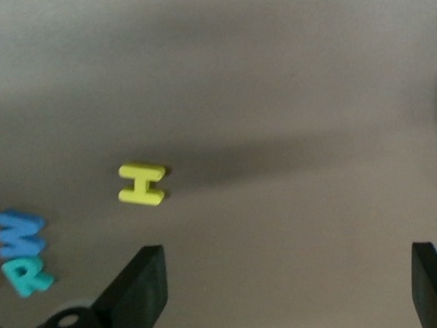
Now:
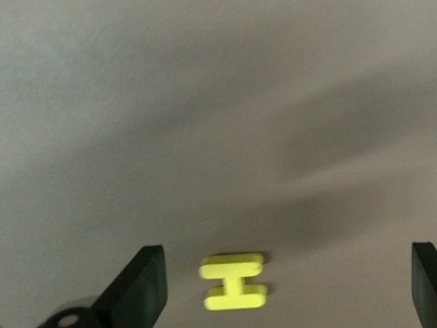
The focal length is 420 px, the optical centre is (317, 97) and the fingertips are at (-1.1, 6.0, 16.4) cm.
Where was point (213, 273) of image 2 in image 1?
[128, 173]
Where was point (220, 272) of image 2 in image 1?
[133, 173]
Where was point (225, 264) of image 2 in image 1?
[138, 168]
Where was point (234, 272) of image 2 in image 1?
[143, 175]
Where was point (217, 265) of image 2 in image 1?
[132, 168]
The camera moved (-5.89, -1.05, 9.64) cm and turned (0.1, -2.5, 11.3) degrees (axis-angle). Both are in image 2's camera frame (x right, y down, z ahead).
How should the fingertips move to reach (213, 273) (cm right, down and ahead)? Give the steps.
In image 1: (128, 173)
Lens distortion: small
Without the rotation = (128, 173) rotated by (-0.1, 2.5, -11.3) degrees = (168, 206)
Parallax in y = 206 − 273 = -67 px
Pixels from centre = 206 − 97 = 109 px
Depth = (focal length × move down − pixels from centre × move ahead) / parallax = (420 × (-1.05) − 109 × 9.64) / (-67) = (-441 − 1050.76) / (-67) = -1491.76 / (-67) = 22.3 cm
Right of the camera = (x − centre x) × depth / focal length = (213 − 317) × 22.3 / 420 = -5.5 cm
Down from the camera = (y − centre y) × depth / focal length = (273 − 97) × 22.3 / 420 = 9.3 cm
From the fingertips = (right, down, depth) − fingertips = (-5.5, 9.3, 22.3) − (-1.1, 6.0, 16.4) = (-4.4, 3.3, 5.9) cm
Between the fingers? no
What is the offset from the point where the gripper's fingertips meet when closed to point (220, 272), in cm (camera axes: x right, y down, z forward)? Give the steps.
In image 1: (133, 173)
Lens distortion: small
Without the rotation = (133, 173) rotated by (-0.1, 2.5, -11.3) degrees = (172, 205)
Parallax in y = 205 − 272 = -67 px
Pixels from centre = 205 − 97 = 108 px
Depth = (focal length × move down − pixels from centre × move ahead) / parallax = (420 × (-1.05) − 108 × 9.64) / (-67) = (-441 − 1041.12) / (-67) = -1482.12 / (-67) = 22.1 cm
Right of the camera = (x − centre x) × depth / focal length = (220 − 317) × 22.1 / 420 = -5.1 cm
Down from the camera = (y − centre y) × depth / focal length = (272 − 97) × 22.1 / 420 = 9.2 cm
From the fingertips = (right, down, depth) − fingertips = (-5.1, 9.2, 22.1) − (-1.1, 6.0, 16.4) = (-4.0, 3.2, 5.7) cm
Between the fingers? no
